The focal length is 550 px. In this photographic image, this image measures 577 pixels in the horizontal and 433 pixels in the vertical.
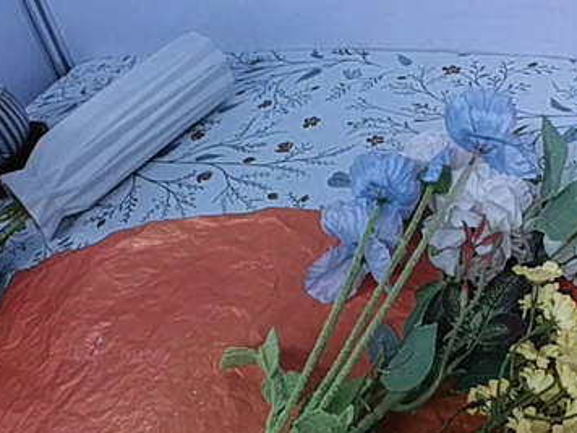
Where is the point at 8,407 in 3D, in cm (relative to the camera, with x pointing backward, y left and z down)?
(-33.3, 19.5, 13.0)

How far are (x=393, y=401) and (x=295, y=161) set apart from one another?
0.25 m

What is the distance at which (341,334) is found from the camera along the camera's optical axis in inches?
12.26

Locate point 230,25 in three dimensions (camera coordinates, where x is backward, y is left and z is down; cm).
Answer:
(-64.8, 7.4, -23.2)

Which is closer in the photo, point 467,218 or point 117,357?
point 467,218

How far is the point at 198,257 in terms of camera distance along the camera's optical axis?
1.196 ft

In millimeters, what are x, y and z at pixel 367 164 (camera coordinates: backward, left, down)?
(-316, -45, -30)

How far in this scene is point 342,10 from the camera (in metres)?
0.56

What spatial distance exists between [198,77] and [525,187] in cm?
35.1

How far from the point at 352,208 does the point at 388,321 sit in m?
0.07

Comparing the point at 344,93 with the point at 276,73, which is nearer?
the point at 344,93

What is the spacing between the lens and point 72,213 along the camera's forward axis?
1.636 ft

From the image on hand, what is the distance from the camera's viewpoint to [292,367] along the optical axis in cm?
30.4

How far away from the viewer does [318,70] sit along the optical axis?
0.57 m

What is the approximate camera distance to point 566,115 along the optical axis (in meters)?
0.41

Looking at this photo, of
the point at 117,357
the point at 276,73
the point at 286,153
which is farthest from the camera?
the point at 276,73

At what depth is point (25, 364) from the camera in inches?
14.24

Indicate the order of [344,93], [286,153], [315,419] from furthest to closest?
[344,93], [286,153], [315,419]

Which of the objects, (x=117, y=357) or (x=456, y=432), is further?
(x=117, y=357)

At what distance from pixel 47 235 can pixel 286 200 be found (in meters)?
0.23

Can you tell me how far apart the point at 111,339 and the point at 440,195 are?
8.78 inches

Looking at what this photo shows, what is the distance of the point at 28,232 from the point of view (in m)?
0.50

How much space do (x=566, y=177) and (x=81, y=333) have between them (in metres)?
0.32
